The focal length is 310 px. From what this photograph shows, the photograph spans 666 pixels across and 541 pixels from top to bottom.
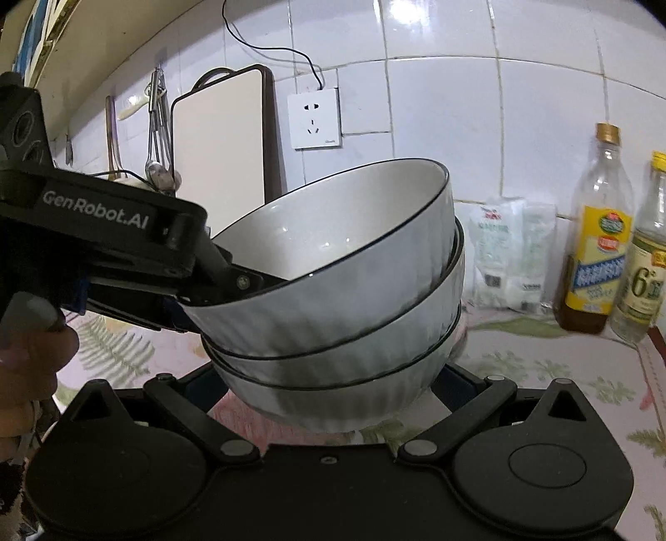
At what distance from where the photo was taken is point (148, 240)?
0.219 feet

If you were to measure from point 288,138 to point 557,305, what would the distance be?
0.486 m

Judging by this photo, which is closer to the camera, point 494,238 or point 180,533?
point 180,533

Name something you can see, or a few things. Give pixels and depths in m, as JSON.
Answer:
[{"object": "cutting board", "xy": [221, 158], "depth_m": 0.506}, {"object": "white packet", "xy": [508, 258], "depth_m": 0.339}]

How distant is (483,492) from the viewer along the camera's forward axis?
1.59 inches

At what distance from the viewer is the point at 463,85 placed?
12.13 inches

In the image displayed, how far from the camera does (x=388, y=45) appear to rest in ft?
1.064

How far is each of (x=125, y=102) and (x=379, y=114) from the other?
29.70 inches

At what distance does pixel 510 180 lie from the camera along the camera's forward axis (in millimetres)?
336

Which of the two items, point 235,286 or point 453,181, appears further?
point 453,181

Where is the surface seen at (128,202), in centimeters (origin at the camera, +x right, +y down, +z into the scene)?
(-5.0, -2.2, 6.4)

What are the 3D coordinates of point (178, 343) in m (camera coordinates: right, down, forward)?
(-0.195, 0.072, 0.364)

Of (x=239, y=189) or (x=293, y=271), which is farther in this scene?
(x=239, y=189)

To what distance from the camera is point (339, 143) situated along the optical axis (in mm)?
427

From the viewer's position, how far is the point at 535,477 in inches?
1.59

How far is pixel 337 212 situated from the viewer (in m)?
0.160

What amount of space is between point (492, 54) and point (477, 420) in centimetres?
42.3

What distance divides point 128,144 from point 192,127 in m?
0.365
